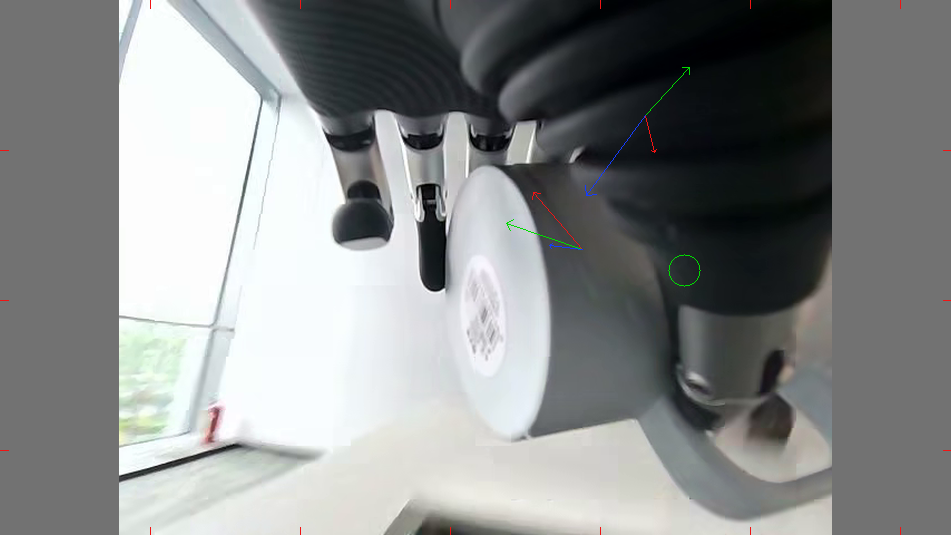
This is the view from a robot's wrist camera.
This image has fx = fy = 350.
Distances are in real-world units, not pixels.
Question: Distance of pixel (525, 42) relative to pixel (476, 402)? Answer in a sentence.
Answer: The direct distance between pixel (476, 402) and pixel (525, 42) works out to 9.1 cm.

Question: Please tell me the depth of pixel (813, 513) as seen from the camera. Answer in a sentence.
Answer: The distance from the camera to pixel (813, 513) is 34.7 cm.

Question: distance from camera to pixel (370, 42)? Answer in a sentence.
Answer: Along the camera's viewing axis, pixel (370, 42) is 6.8 cm out.

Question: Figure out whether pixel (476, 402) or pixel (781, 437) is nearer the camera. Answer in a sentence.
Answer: The nearer to the camera, of pixel (781, 437) and pixel (476, 402), is pixel (476, 402).

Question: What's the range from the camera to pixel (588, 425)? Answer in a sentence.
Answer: The range from the camera to pixel (588, 425) is 8.9 cm.

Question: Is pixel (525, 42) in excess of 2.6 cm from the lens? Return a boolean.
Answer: true

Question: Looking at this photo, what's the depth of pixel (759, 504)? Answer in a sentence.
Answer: Relative to the camera, pixel (759, 504) sits at a depth of 8.4 cm.

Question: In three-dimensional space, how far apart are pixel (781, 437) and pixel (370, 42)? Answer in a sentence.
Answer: From pixel (781, 437) to pixel (370, 42) it is 19.9 cm.

